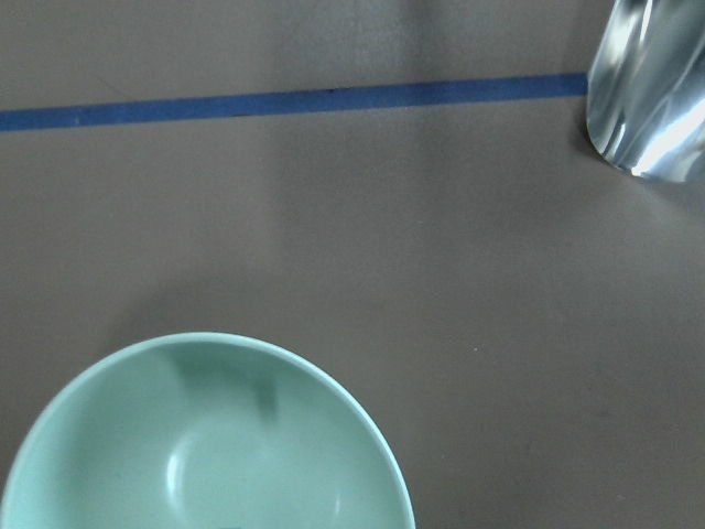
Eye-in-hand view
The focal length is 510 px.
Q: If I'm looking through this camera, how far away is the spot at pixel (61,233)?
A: ~23.1 cm
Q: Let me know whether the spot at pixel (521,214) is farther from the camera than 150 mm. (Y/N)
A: Y
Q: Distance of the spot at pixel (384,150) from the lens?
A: ~22.1 cm
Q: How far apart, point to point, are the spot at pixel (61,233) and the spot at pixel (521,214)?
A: ~20.4 cm
